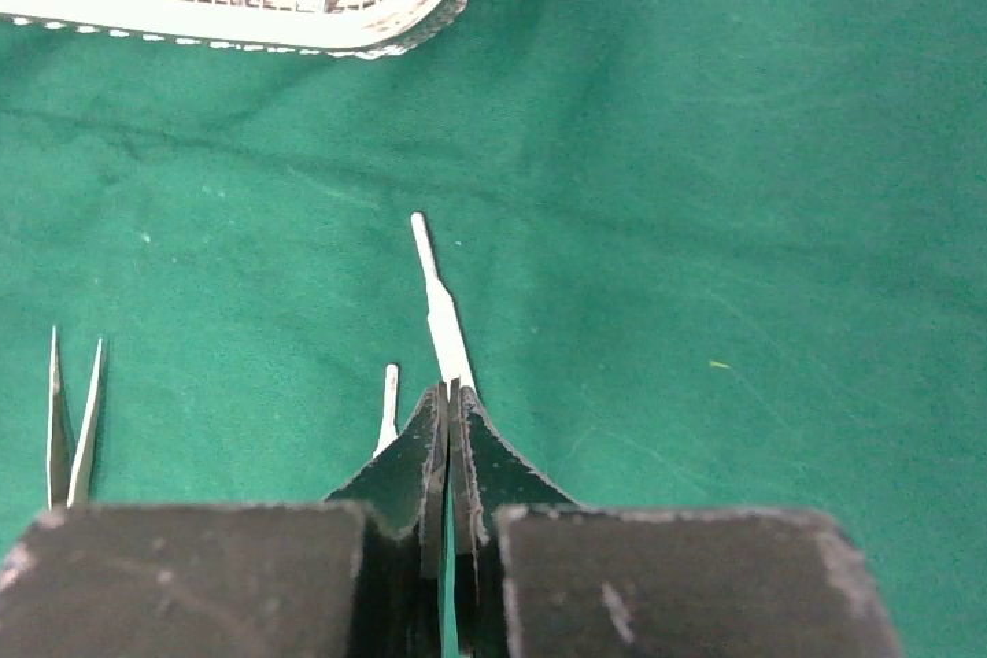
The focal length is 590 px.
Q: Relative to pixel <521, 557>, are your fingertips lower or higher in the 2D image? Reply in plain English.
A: The fingertips are higher in the 2D image.
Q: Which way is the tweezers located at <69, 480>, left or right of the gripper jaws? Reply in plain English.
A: In this image, the tweezers located at <69, 480> sit on the gripper's left.
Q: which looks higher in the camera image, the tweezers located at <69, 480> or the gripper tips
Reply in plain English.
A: In the camera image, the gripper tips appear higher than the tweezers located at <69, 480>.
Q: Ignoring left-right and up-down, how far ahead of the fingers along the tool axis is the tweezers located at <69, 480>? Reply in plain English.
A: In the pointing direction, the distance still to close between the jaws and the tweezers located at <69, 480> is 1.5 cm.
